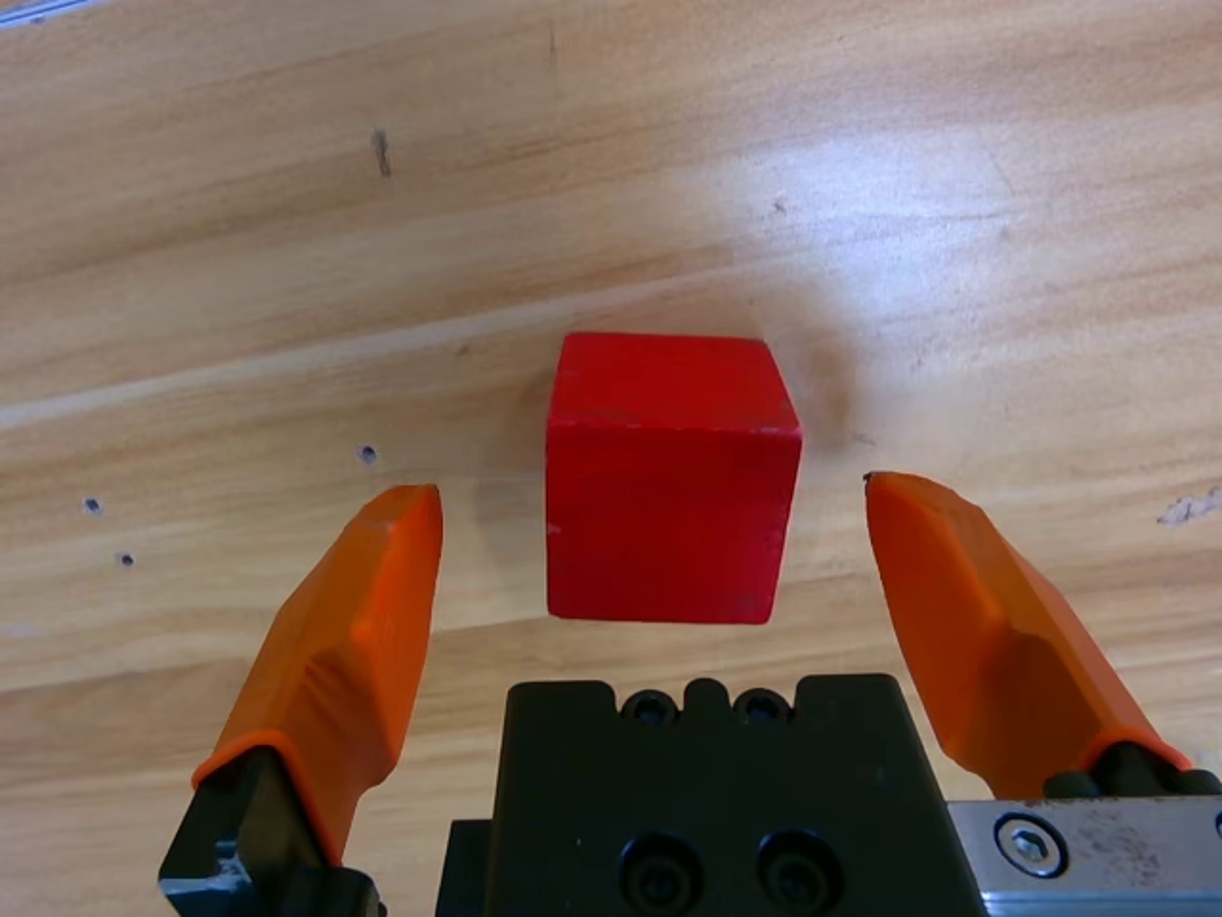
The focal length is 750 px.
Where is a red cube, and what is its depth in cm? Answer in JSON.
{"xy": [671, 478], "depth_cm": 11.8}
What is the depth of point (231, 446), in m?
0.165
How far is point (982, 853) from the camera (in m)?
0.066
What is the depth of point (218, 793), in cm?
7.9
